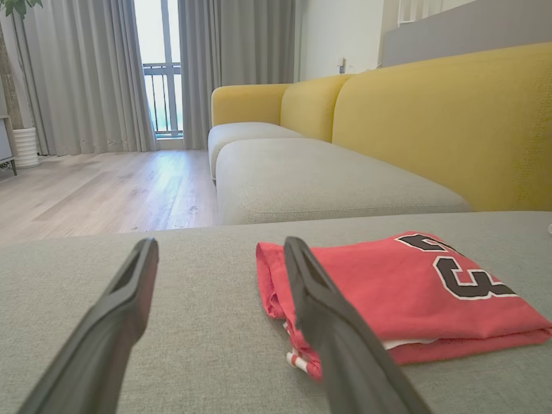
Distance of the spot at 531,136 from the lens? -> 2.4 ft
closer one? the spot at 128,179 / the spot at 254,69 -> the spot at 128,179
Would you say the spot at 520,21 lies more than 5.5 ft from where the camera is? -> no
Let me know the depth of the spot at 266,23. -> 11.2 ft
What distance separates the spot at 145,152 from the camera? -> 11.3 ft
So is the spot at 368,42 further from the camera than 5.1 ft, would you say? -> yes
